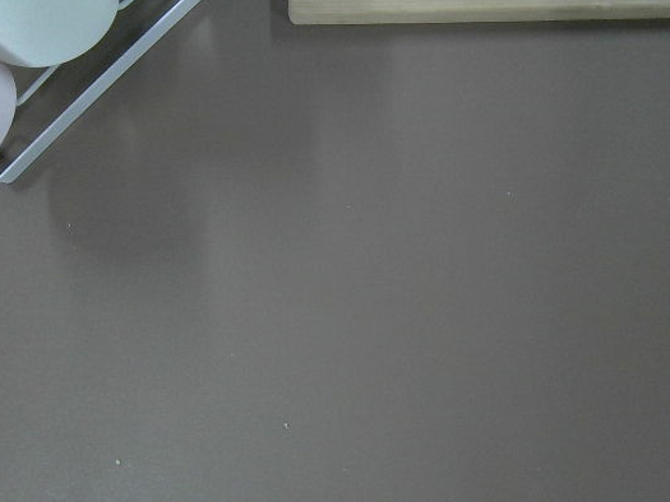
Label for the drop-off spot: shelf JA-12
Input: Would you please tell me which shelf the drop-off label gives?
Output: The label gives shelf JA-12.
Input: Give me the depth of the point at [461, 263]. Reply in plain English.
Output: The camera sees the point at [461, 263] at a depth of 36.9 centimetres.
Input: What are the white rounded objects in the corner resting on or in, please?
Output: A metal-edged rack or tray.
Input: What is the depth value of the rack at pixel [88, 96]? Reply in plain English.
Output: The estimated depth of the rack at pixel [88, 96] from the camera is 37.3 centimetres.
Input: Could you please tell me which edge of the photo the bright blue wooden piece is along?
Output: The top edge, but it's pale wood-coloured, not blue.
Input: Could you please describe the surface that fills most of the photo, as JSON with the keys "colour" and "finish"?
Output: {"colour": "brownish grey", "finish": "smooth, with a few tiny pale specks"}
